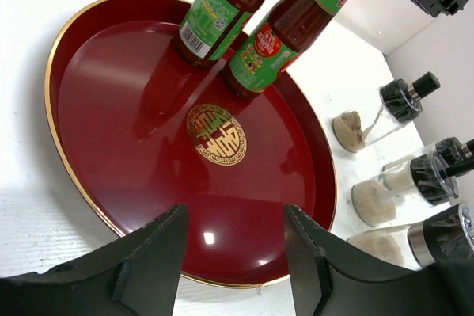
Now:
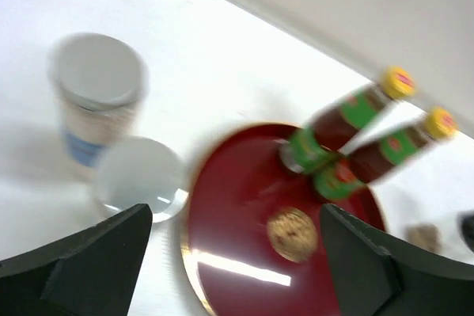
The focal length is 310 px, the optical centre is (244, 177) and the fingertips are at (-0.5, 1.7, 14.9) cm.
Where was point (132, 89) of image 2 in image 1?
out of view
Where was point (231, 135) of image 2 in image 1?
[94, 5]
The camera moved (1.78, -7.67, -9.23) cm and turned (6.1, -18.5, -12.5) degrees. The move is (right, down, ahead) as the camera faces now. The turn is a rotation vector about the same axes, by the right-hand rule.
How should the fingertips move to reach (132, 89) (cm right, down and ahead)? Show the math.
Same point in image 1: out of view, so can't triangulate
Estimated depth ≈ 21.1 cm
Right of the camera = (x - centre x) * depth / focal length = (132 - 244) * 21.1 / 310 = -7.6 cm
Down from the camera = (y - centre y) * depth / focal length = (89 - 177) * 21.1 / 310 = -6.0 cm
From the fingertips = (right, down, depth) - fingertips = (-7.6, -6.0, 21.1) - (-0.5, 1.7, 14.9) = (-7.1, -7.7, 6.2) cm
Between the fingers? no
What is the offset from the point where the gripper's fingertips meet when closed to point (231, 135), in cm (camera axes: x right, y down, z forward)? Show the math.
Same point in image 1: (94, 5)
Lens distortion: small
Corrected for the turn = (94, 5) rotated by (-6.1, 18.5, 12.5) degrees = (239, 42)
Shift in y = 42 - 135 = -93 px
Pixels from centre = 42 - 177 = -135 px
Depth = (focal length * move down - pixels from centre * move ahead) / shift = (310 * (-7.67) - (-135) * (-9.23)) / (-93) = (-2377.7 - 1246.05) / (-93) = -3623.75 / (-93) = 39.0 cm
Right of the camera = (x - centre x) * depth / focal length = (231 - 244) * 39.0 / 310 = -1.6 cm
Down from the camera = (y - centre y) * depth / focal length = (135 - 177) * 39.0 / 310 = -5.3 cm
From the fingertips = (right, down, depth) - fingertips = (-1.6, -5.3, 39.0) - (-0.5, 1.7, 14.9) = (-1.1, -7.0, 24.1) cm
Between the fingers? no
